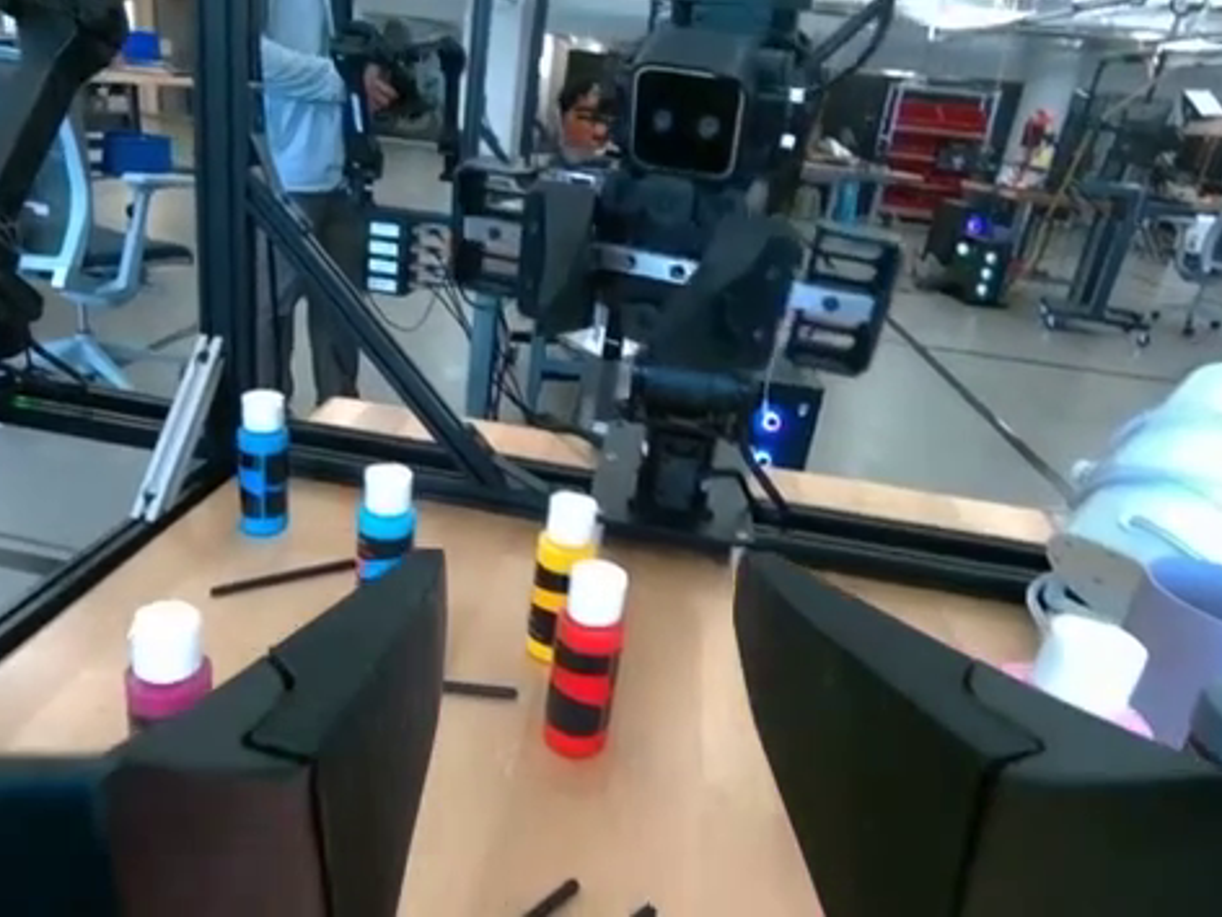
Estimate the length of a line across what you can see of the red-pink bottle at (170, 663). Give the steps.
Physical span ≈ 2.8 cm
Opposite edges: (131, 667), (206, 660)
Span in the image = √((206 − 131)² + (667 − 660)²) = 75 px
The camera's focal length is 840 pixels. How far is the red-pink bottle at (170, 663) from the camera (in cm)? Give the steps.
Depth = focal length × physical span / span in the image = 840 × 2.8 / 75 = 31.4 cm
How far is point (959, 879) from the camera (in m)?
0.062
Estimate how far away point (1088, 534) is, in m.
0.499
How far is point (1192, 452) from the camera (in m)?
0.482
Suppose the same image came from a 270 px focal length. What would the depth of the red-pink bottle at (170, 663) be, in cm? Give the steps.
Depth = focal length × physical span / span in the image = 270 × 2.8 / 75 = 10.1 cm
